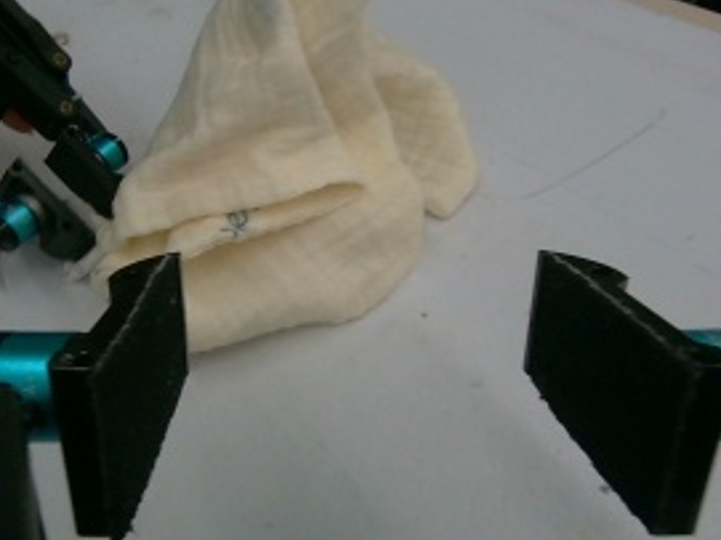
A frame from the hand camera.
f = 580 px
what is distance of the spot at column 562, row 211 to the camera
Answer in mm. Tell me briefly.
From the lens, the spot at column 562, row 211 is about 258 millimetres away.
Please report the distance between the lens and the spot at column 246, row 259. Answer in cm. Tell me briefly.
Along the camera's viewing axis, the spot at column 246, row 259 is 19.6 centimetres out.
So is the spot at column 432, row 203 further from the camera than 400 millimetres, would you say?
no
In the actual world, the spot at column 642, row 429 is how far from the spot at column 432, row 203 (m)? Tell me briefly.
The spot at column 642, row 429 and the spot at column 432, row 203 are 0.179 metres apart.
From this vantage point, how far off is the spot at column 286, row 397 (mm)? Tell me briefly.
From the viewpoint of this photo, the spot at column 286, row 397 is 186 millimetres away.
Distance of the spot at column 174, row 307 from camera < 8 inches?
yes
